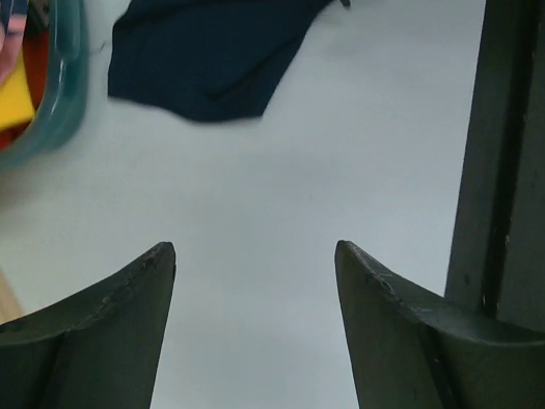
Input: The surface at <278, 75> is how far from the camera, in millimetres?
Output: Its depth is about 365 mm.
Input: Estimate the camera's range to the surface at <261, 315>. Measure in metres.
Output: About 0.368 m.
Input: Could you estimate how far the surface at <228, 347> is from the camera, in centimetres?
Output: Close to 37.1 cm.
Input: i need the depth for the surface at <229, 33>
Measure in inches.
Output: The camera is 13.9 in from the surface at <229, 33>.
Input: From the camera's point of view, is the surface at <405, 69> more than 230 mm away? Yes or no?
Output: Yes
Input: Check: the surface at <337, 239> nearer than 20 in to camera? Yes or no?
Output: Yes
